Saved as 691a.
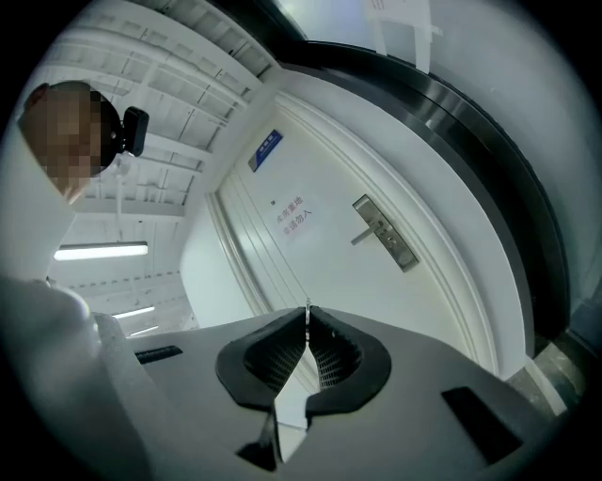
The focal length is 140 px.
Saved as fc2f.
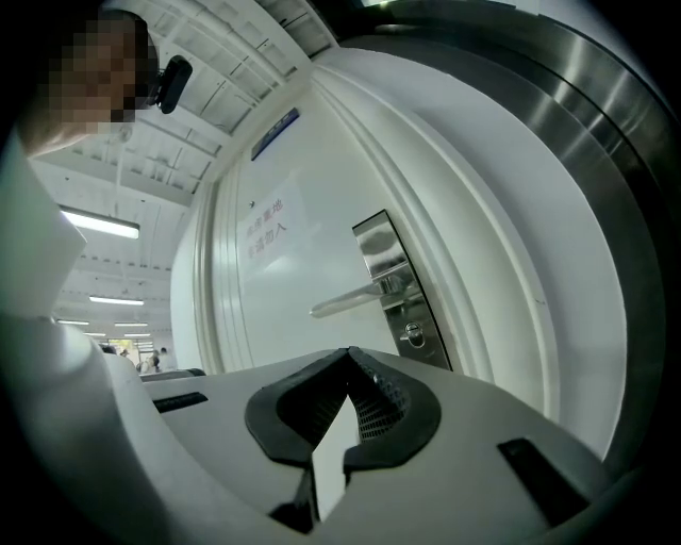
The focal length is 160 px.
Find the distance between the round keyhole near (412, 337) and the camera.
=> Approximately 8.3 inches.
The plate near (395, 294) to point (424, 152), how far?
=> Estimated: 8.7 inches.
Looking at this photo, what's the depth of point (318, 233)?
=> Approximately 13.2 inches.
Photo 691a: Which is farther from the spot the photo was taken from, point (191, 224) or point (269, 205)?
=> Point (191, 224) is the more distant one.
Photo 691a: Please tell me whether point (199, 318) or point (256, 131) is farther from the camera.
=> The more distant is point (199, 318).
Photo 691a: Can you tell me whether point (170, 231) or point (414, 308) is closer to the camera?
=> Point (414, 308) is nearer.
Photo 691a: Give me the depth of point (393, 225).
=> Close to 18.6 inches.
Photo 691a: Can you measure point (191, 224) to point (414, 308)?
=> About 78.2 inches apart.
